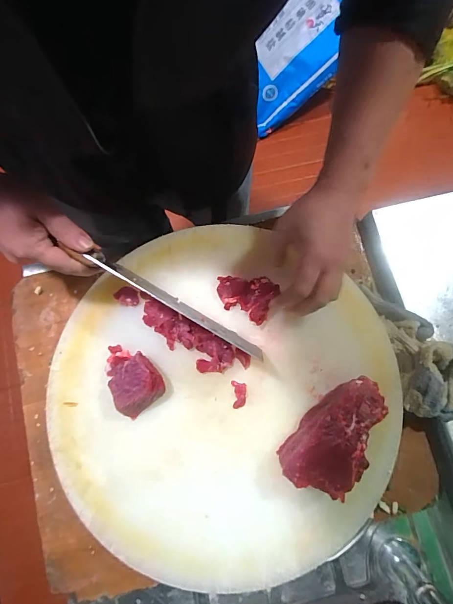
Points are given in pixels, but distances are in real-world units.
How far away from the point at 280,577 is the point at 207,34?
538 millimetres

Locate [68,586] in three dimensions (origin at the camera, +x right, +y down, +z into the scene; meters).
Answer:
(-0.186, 0.334, 0.419)

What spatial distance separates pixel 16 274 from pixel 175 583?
1.39 metres

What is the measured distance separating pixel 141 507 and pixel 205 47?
0.46m

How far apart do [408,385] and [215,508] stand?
269 mm

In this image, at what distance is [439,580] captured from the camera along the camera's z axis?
45.7 centimetres

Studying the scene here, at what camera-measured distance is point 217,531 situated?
398 millimetres

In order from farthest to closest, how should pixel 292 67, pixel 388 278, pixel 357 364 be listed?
pixel 292 67, pixel 388 278, pixel 357 364

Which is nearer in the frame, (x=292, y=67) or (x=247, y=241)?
(x=247, y=241)

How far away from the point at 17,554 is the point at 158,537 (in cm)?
111.5

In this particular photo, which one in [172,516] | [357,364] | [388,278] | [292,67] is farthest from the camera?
[292,67]

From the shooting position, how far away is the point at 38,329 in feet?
1.60

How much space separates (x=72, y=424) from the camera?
0.41 m

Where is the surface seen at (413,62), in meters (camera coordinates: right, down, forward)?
(0.171, -0.218, 0.324)

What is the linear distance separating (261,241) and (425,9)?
264 millimetres

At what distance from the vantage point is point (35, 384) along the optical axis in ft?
1.54

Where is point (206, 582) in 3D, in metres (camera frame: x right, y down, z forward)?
(-0.022, 0.305, 0.387)

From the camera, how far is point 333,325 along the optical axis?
44.9 centimetres

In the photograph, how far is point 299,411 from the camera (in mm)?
426

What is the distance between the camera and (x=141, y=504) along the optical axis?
397mm

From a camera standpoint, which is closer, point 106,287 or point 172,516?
point 172,516

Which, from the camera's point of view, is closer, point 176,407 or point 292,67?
point 176,407

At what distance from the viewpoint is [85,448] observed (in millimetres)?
409
